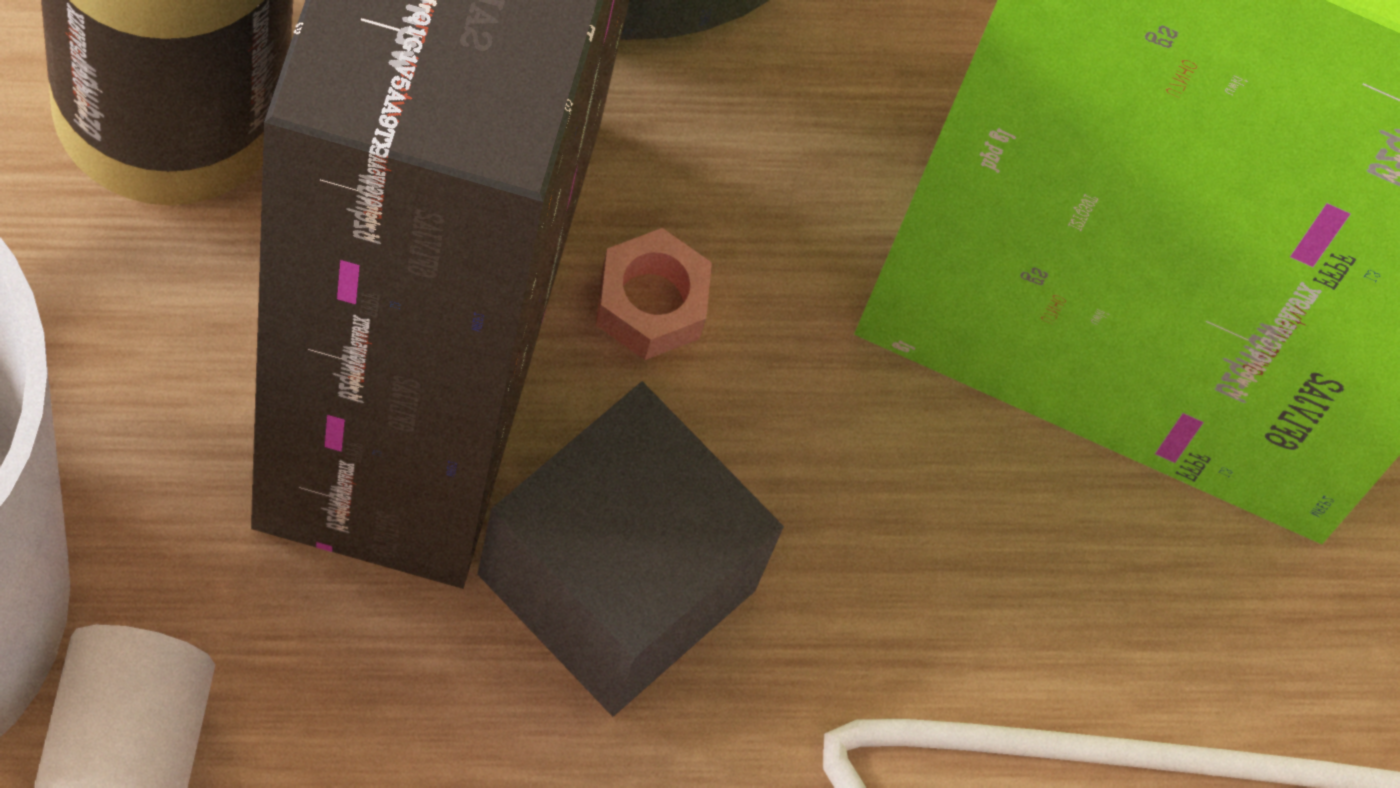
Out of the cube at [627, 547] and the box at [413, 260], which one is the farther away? the cube
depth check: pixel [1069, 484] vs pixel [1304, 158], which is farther pixel [1069, 484]
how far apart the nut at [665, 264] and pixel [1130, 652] 11.0 centimeters
